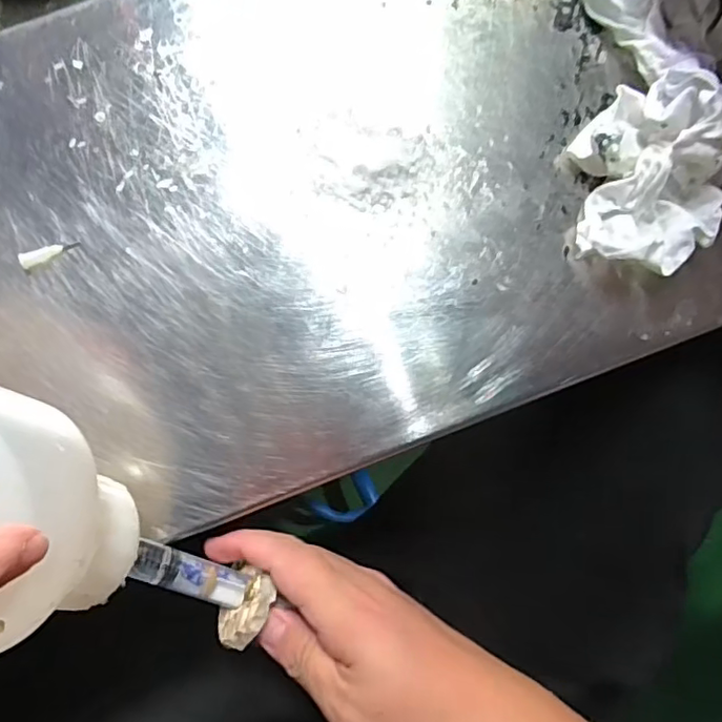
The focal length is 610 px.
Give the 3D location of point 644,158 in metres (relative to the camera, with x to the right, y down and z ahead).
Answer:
(0.119, -0.085, 0.270)

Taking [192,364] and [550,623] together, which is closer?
[192,364]

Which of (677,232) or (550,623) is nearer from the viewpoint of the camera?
(677,232)

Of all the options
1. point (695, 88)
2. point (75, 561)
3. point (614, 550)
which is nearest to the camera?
point (75, 561)

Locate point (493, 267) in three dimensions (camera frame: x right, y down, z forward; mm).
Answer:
(59, -42, 280)

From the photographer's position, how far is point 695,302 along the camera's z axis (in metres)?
0.286

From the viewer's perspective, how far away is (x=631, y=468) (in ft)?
1.191

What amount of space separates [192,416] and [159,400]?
1.6 centimetres

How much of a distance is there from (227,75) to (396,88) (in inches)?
2.95

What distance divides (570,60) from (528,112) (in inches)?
1.17

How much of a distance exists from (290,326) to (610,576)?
24.4 cm

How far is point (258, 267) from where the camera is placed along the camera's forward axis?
27.1 centimetres

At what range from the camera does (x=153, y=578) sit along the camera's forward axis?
0.254 m

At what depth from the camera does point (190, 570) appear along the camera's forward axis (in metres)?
0.259

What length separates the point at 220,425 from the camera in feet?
0.887

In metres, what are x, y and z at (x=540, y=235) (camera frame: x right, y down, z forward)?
(0.080, -0.056, 0.282)

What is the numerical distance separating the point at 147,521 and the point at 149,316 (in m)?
0.093

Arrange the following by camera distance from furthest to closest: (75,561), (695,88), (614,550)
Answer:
1. (614,550)
2. (695,88)
3. (75,561)

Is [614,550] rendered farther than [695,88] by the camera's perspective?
Yes

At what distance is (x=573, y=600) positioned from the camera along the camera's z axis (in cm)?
37.4

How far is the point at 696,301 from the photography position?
0.286 m

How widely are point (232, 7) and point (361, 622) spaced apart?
269 millimetres

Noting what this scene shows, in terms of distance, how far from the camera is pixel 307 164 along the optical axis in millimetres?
274
